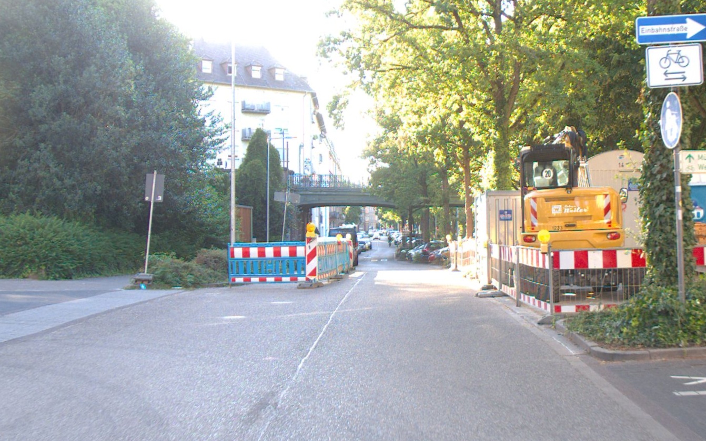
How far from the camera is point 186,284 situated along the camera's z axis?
69.9 feet

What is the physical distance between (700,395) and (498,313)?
248 inches

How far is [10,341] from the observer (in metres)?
11.5

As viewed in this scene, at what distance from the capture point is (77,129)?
25.7m

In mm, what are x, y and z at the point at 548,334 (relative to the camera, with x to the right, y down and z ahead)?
(2475, 1375, 10630)

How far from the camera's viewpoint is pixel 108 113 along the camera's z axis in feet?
86.1

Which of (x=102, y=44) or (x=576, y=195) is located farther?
(x=102, y=44)

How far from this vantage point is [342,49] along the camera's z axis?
81.8ft

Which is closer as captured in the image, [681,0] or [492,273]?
[681,0]

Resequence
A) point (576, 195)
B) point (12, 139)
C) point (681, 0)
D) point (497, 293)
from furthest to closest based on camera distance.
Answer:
point (12, 139), point (497, 293), point (576, 195), point (681, 0)

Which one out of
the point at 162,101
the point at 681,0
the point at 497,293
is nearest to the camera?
the point at 681,0

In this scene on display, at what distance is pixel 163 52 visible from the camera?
3127 cm

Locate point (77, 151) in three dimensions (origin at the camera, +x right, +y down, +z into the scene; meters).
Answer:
(-8.37, -2.02, 26.54)

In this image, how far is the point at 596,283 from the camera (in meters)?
15.2

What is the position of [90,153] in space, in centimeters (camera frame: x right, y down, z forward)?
(-779, -192, 2584)

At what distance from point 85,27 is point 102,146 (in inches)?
160

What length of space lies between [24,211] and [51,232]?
8.28 feet

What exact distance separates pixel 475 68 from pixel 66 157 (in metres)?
13.0

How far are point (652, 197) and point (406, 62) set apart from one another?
16.0 metres

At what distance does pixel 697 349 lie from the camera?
28.4 feet

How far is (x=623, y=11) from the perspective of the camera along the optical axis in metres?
15.3

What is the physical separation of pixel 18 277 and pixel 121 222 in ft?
25.1

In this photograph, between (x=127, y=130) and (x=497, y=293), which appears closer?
(x=497, y=293)
